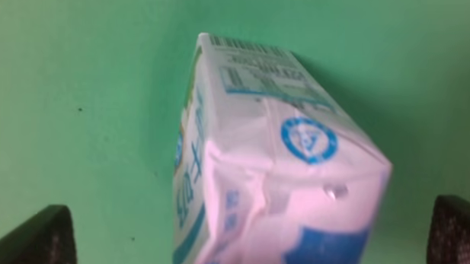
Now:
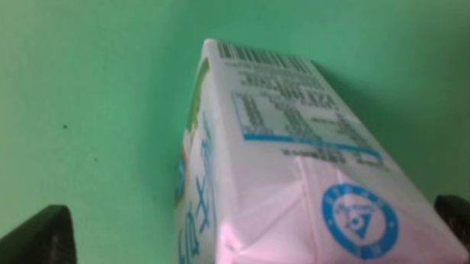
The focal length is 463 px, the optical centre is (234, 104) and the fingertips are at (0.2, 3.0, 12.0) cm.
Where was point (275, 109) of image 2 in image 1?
[253, 78]
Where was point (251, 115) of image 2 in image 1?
[233, 79]
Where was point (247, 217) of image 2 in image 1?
[225, 136]
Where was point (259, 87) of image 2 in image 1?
[242, 64]
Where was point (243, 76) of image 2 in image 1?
[229, 57]
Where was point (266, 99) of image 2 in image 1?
[247, 71]
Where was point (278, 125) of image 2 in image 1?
[254, 86]
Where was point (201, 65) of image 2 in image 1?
[196, 53]
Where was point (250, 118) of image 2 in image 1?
[232, 81]
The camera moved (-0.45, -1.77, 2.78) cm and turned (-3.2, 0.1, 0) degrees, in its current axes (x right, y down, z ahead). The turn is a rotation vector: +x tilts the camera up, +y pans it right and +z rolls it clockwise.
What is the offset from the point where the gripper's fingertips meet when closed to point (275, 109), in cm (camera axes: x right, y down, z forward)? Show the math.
In image 1: (253, 78)
Lens distortion: small
Without the rotation = (253, 78) rotated by (3.2, -0.1, 0) degrees = (252, 52)
Parallax in y = 52 − 109 = -57 px
Pixels from centre = 52 − 104 = -52 px
Depth = (focal length × move down − pixels from centre × move ahead) ÷ parallax = (463 × (-1.77) − (-52) × 2.78) ÷ (-57) = (-819.51 − (-144.56)) ÷ (-57) = -674.95 ÷ (-57) = 11.8 cm
Right of the camera = (x − centre x) × depth ÷ focal length = (275 − 234) × 11.8 ÷ 463 = 1.0 cm
Down from the camera = (y − centre y) × depth ÷ focal length = (109 − 104) × 11.8 ÷ 463 = 0.1 cm
From the fingertips = (right, down, depth) − fingertips = (1.0, 0.1, 11.8) − (0.2, 3.0, 12.0) = (0.8, -2.9, -0.2) cm
If I closed now, would that point be between the fingertips? no
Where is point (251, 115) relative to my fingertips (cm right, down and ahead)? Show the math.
In image 1: (233, 79)
Lens distortion: small
Without the rotation = (233, 79) rotated by (3.2, -0.1, 0) degrees = (232, 53)
Parallax in y = 53 − 115 = -62 px
Pixels from centre = 53 − 104 = -51 px
Depth = (focal length × move down − pixels from centre × move ahead) ÷ parallax = (463 × (-1.77) − (-51) × 2.78) ÷ (-62) = (-819.51 − (-141.78)) ÷ (-62) = -677.73 ÷ (-62) = 10.9 cm
Right of the camera = (x − centre x) × depth ÷ focal length = (251 − 234) × 10.9 ÷ 463 = 0.4 cm
Down from the camera = (y − centre y) × depth ÷ focal length = (115 − 104) × 10.9 ÷ 463 = 0.3 cm
From the fingertips = (right, down, depth) − fingertips = (0.4, 0.3, 10.9) − (0.2, 3.0, 12.0) = (0.2, -2.7, -1.1) cm
If I closed now, would that point be between the fingertips? no
